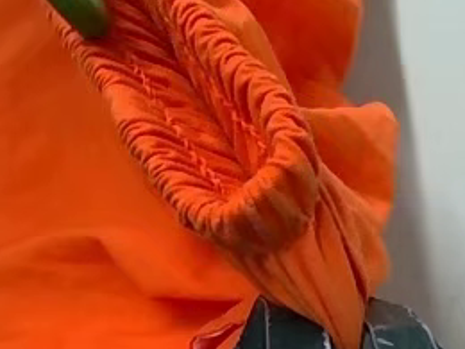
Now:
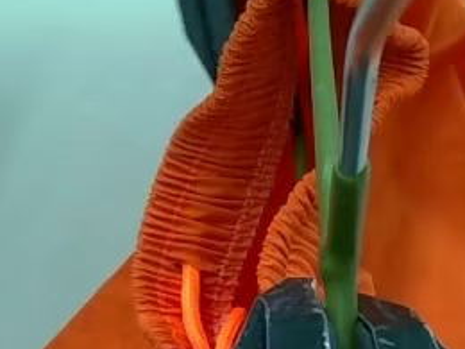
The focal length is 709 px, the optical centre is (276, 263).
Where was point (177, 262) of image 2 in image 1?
moved
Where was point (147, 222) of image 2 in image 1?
moved
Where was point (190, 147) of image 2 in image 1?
moved
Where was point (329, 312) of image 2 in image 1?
on the gripper
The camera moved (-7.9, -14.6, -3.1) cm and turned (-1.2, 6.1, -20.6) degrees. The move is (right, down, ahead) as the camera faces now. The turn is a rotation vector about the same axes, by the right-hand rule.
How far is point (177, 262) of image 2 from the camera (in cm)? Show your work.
Match in image 1: it moved, so can't triangulate
Estimated depth ~ 13.3 cm
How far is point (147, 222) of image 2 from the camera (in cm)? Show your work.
Match in image 1: it moved, so can't triangulate
Estimated depth ~ 13.5 cm
